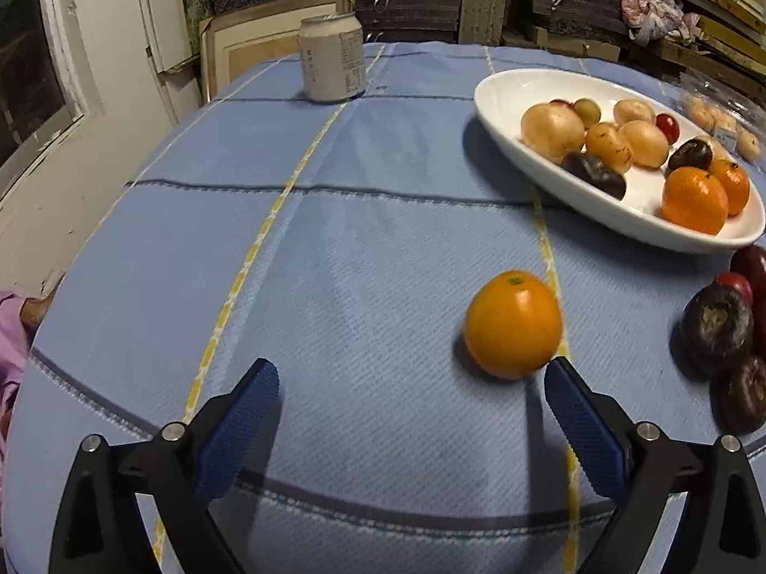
Imagine wiping the image blank with a sideways stroke beginning at the right border. Does the small orange near 513,332 vanish ahead of the centre point? Answer: yes
Which side of the white plate near 507,94 do I nudge, left or right, so it ends up closer to the middle of the image? Answer: right
